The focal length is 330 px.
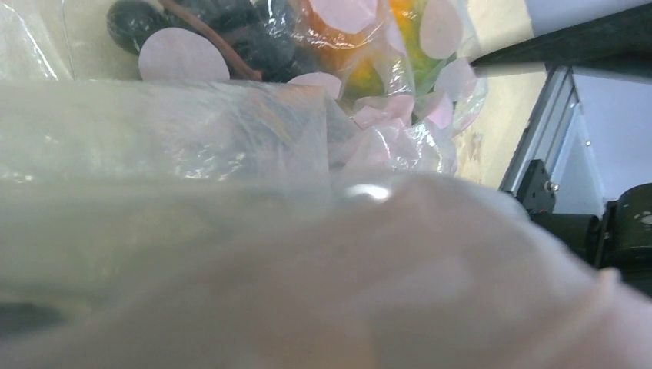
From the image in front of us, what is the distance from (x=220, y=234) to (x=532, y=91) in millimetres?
417

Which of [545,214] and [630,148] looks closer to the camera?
[545,214]

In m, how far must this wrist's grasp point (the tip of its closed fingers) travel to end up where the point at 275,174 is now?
0.04

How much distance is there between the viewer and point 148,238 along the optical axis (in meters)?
0.13

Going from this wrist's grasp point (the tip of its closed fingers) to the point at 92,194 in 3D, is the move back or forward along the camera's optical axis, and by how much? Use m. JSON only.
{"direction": "back", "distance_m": 0.029}

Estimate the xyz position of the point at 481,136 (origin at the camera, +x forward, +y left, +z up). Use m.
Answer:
(0.317, -0.145, 0.047)

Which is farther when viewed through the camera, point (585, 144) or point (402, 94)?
point (585, 144)

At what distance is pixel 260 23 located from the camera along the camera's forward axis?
16.0 cm

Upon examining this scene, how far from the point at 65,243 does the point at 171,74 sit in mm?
75

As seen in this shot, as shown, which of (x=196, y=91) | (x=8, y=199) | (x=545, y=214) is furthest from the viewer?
(x=545, y=214)

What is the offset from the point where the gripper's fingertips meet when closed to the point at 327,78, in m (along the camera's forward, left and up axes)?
(0.039, -0.006, 0.085)

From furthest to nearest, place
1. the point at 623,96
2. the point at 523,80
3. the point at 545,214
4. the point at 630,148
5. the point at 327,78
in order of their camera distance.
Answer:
the point at 630,148
the point at 623,96
the point at 523,80
the point at 545,214
the point at 327,78

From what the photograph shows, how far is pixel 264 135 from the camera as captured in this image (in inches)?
6.11

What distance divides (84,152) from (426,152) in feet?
0.64

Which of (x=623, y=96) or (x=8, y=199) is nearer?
(x=8, y=199)

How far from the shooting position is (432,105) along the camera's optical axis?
0.23 meters

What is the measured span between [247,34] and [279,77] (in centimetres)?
2.5

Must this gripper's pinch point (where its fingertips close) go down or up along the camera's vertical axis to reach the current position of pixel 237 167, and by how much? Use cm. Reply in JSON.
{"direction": "up", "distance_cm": 3.3}

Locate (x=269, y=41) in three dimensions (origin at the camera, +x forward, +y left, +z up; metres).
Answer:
(0.164, 0.030, 0.072)

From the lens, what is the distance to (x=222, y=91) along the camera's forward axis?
144 mm

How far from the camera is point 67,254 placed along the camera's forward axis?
113mm

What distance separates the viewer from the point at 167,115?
5.20 inches

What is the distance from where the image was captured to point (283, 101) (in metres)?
0.16

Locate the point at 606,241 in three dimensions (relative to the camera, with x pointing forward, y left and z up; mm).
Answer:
(275, -231, -46)

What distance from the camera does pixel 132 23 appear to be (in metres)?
0.13

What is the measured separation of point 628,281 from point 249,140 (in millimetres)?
302

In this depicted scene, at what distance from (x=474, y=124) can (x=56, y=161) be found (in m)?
0.30
